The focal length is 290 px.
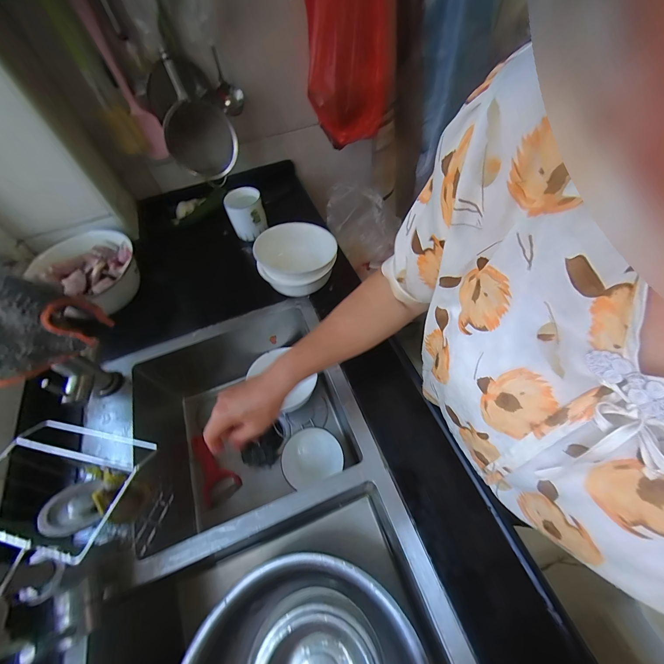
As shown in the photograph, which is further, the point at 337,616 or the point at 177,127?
the point at 177,127

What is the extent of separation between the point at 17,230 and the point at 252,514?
69.9 centimetres

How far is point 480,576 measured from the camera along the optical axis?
14.78 inches

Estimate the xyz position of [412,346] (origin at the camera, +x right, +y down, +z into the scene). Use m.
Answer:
(0.181, 0.032, 0.663)

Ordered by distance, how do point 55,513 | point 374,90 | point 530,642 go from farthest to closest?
point 374,90 → point 55,513 → point 530,642

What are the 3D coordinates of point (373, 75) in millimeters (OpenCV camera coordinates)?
(84, -517, 595)

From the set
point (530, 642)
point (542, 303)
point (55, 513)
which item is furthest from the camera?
point (55, 513)

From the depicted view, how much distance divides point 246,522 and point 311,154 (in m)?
0.853

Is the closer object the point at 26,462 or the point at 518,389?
the point at 518,389

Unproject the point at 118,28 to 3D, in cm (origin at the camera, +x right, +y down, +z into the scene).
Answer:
(-36.9, -52.6, 51.1)

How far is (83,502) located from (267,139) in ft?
2.643

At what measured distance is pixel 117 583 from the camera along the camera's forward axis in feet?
1.226

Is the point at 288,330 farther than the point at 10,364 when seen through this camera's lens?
Yes

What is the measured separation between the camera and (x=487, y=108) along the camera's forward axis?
20.0 cm

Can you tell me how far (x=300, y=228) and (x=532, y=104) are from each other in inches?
17.79

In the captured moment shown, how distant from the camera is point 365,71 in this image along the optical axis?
57.9cm

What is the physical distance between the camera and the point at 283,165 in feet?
2.682

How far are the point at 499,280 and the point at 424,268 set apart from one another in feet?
0.330

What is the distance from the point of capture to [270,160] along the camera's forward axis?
0.793m

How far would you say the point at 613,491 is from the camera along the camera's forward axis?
21.4cm

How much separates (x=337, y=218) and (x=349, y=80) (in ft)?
0.820

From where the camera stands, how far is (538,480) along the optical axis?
0.857 ft

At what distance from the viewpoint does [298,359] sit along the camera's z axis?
14.48 inches
